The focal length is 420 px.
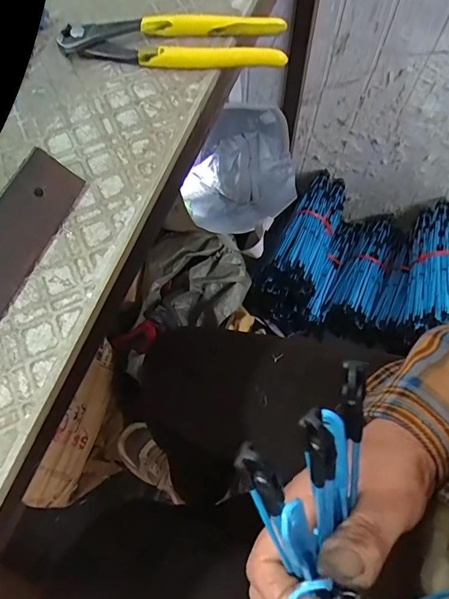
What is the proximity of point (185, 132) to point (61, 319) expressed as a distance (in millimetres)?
153

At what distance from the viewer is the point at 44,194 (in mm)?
258

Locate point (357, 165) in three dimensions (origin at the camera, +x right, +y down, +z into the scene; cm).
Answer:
(30.5, -30.7, 97.0)

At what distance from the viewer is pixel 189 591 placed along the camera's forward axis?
0.373 metres

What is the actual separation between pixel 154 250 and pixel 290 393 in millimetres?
532

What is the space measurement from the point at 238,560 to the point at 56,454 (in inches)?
20.19

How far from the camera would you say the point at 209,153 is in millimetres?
1065

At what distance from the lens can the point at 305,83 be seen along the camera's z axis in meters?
0.823

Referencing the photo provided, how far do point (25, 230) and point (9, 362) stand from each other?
0.079 meters

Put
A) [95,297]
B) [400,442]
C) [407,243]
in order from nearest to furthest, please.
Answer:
[400,442] → [95,297] → [407,243]

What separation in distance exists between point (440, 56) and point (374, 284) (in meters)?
0.460

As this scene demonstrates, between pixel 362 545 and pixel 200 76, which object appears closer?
pixel 362 545

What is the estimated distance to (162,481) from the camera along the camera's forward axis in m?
0.723

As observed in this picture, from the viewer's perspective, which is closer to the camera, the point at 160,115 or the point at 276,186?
the point at 160,115

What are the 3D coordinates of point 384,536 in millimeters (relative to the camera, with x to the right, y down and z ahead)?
(66, 97, 173)

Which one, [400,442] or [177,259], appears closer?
[400,442]

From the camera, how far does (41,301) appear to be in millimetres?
245

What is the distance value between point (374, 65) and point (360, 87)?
0.048 m

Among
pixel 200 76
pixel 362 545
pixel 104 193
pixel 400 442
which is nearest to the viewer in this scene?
pixel 362 545

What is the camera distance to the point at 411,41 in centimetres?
69.8

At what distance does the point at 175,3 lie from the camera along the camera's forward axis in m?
0.349

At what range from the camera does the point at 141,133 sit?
0.293m

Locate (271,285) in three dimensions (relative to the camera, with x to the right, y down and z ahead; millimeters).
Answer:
(107, -31, 958)
